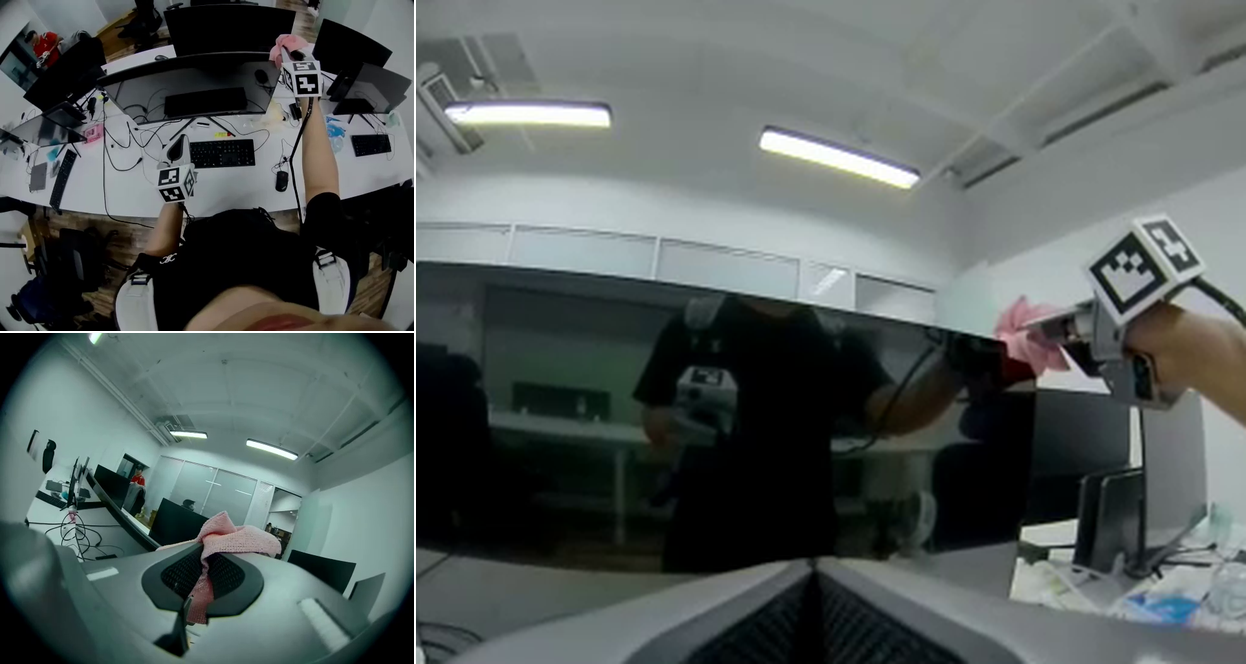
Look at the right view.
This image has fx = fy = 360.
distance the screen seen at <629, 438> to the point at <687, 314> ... 0.10 meters.
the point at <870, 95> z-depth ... 2.83 meters.
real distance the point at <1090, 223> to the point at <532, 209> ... 4.27 meters.
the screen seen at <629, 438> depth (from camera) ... 0.23 meters.
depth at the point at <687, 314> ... 0.27 meters.
